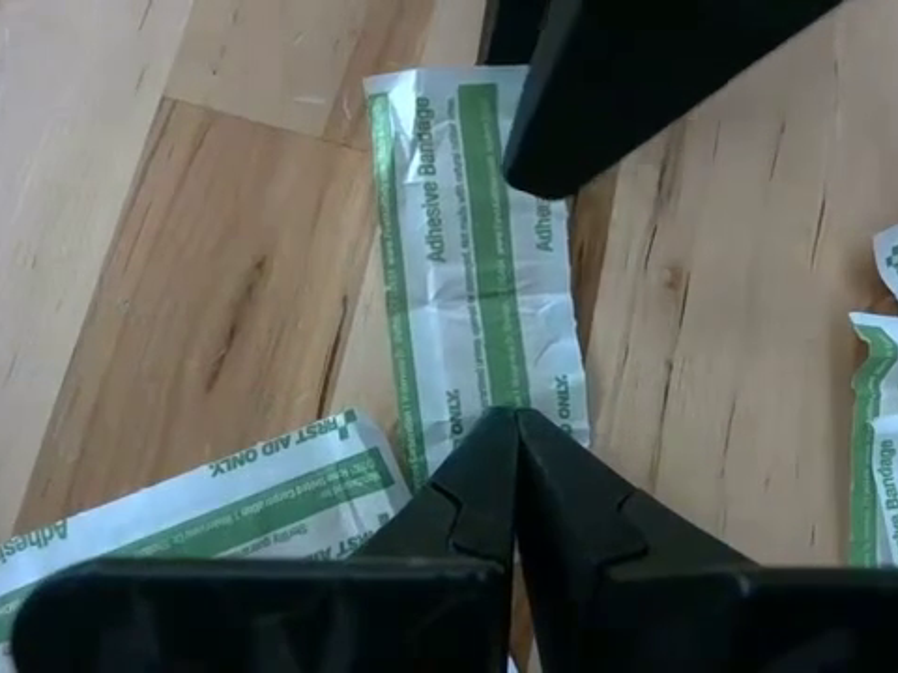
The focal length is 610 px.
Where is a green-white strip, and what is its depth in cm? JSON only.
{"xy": [487, 382], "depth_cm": 10.2}
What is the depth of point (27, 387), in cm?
9.2
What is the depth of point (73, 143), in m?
0.098
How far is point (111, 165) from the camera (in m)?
0.098
